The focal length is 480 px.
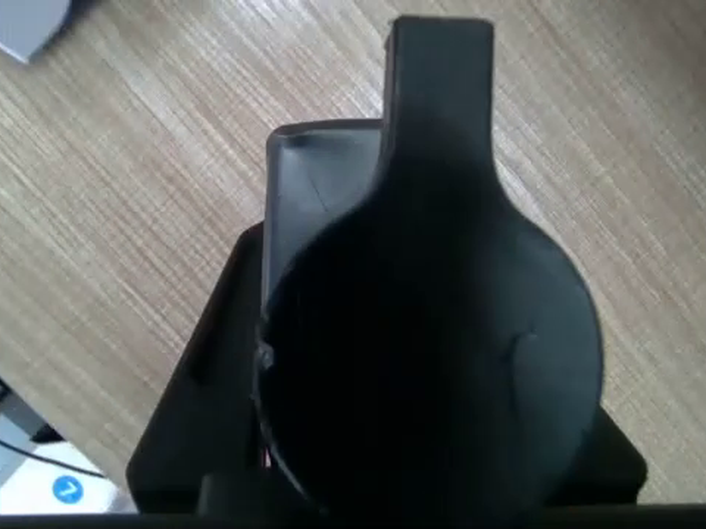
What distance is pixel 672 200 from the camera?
20.0 centimetres

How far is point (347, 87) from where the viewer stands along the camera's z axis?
182 mm

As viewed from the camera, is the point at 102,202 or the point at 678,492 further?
the point at 678,492

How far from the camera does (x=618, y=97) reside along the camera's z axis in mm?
192

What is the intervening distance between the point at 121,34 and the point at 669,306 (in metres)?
0.242

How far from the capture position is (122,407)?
19.3 cm

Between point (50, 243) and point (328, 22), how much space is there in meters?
0.139

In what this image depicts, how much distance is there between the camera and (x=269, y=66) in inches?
7.04

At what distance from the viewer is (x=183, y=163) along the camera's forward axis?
18.1 cm

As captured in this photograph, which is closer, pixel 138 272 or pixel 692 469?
pixel 138 272

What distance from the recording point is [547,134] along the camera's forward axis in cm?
19.2

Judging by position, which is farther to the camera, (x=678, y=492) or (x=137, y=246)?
(x=678, y=492)

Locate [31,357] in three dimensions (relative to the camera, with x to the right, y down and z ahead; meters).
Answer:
(-0.133, 0.039, 0.187)

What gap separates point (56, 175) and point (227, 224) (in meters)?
0.070

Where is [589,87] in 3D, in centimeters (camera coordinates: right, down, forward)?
(8.9, -6.8, 19.1)

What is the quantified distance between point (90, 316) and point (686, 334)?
244 millimetres

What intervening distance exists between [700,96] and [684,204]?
0.136 feet

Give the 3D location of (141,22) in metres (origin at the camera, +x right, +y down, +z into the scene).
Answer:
(-0.079, -0.091, 0.172)

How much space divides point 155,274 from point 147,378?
44mm

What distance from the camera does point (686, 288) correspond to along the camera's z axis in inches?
8.11

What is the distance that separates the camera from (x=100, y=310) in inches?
7.34
